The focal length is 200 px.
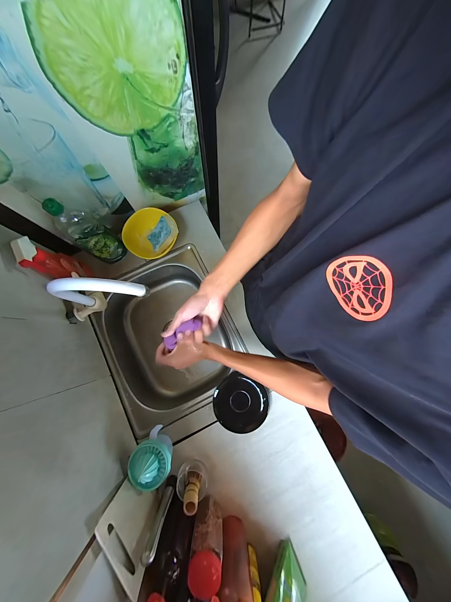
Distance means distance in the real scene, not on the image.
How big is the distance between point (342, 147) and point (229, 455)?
2.272 feet

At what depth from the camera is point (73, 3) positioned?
27.5cm

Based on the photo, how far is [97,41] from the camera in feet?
1.03

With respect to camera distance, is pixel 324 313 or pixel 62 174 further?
pixel 62 174

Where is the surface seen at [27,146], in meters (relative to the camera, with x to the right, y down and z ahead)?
(-0.382, -0.299, 0.391)

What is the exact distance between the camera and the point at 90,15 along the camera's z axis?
29.0 centimetres

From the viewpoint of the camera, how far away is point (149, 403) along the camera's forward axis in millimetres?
618

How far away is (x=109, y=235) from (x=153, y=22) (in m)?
0.41

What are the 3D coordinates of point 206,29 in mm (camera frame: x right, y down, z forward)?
(-39, -561, 418)

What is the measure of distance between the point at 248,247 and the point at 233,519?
70.2 centimetres

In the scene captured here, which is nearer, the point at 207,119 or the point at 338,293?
the point at 338,293

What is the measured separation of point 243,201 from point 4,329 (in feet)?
5.43

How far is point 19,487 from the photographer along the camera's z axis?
0.940 ft

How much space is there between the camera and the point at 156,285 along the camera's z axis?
770mm

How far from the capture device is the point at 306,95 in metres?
0.21

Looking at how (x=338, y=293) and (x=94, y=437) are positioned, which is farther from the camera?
(x=94, y=437)

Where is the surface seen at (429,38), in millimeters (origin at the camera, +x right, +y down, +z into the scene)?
(124, -159, 123)

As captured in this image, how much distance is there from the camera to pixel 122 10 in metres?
0.30

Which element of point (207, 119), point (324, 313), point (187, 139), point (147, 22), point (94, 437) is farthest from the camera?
point (207, 119)

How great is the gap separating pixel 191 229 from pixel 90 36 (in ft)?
1.37

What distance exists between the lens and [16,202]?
478mm

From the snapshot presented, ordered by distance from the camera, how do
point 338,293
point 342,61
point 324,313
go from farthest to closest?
point 324,313 → point 338,293 → point 342,61

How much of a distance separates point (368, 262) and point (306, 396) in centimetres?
27.7
